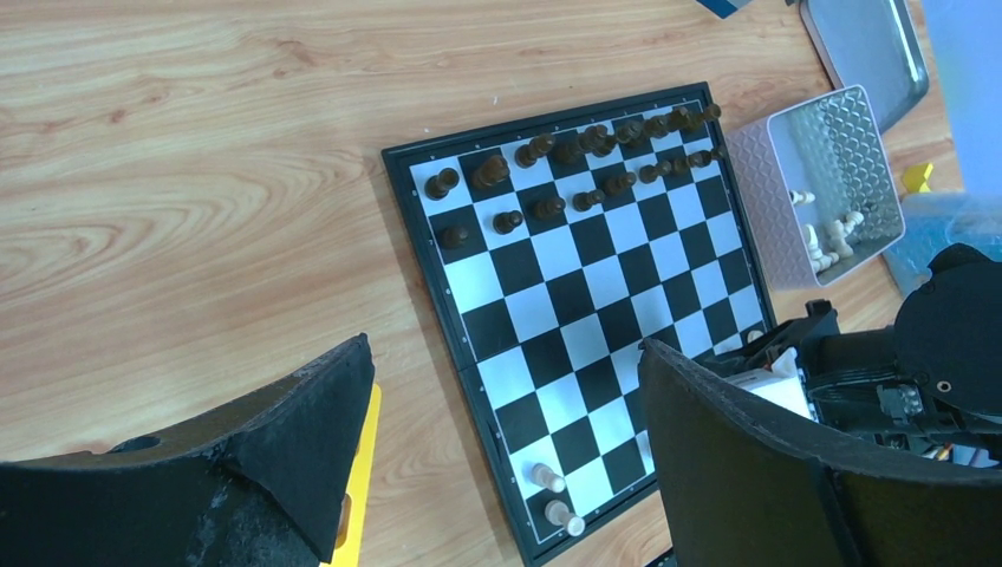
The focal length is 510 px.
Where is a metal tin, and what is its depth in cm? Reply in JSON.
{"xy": [860, 30], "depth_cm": 61.6}
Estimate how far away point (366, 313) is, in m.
0.350
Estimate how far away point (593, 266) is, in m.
0.406
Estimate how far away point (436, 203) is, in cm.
35.5
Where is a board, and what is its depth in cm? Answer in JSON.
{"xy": [554, 292], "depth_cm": 39.0}
